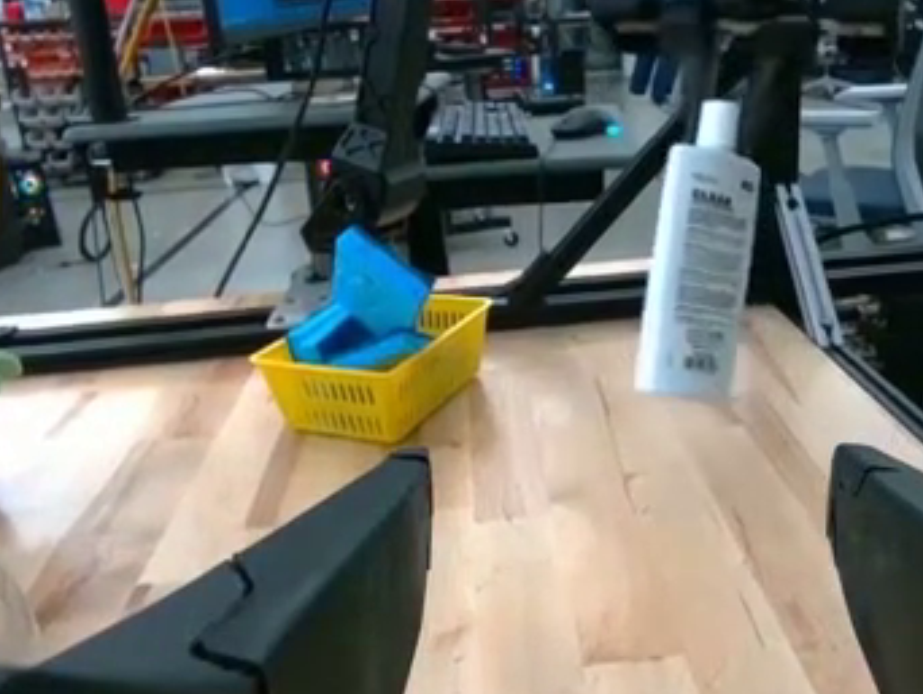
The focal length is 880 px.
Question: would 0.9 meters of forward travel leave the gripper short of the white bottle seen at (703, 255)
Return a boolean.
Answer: false

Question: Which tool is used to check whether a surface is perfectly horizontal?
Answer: A spirit level.

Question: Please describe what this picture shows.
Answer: The picture shows a wooden work surface with a yellow basket of blue objects and a white bottle standing between two dark gripper fingers, with a cluttered workshop in the background.

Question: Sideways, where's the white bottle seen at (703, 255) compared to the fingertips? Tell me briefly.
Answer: Roughly 0.075 meters to the right.

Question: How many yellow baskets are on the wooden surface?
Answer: One basket.

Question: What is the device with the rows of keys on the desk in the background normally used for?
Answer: It is normally used for typing text and commands into a computer.

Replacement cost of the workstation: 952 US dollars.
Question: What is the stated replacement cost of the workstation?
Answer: 952 US dollars.

